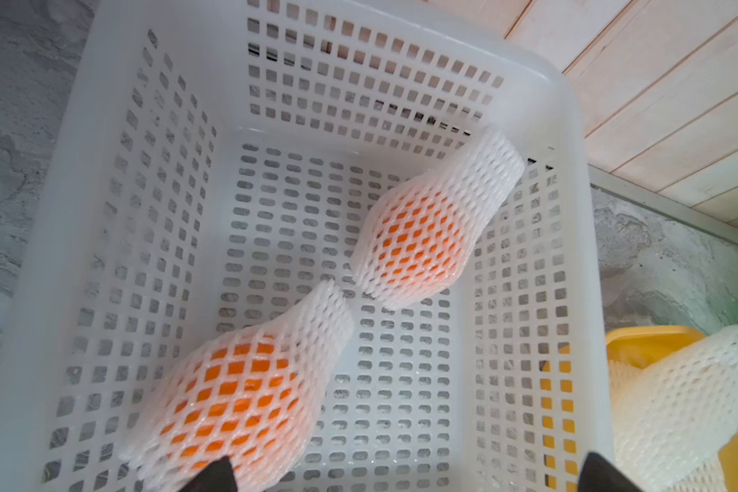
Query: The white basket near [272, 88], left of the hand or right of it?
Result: left
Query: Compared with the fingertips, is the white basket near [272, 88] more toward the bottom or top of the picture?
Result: top
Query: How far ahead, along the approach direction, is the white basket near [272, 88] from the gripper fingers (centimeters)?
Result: 19.2
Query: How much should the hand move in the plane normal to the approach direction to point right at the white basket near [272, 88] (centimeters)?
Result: left: 8.6 / up: 8.4
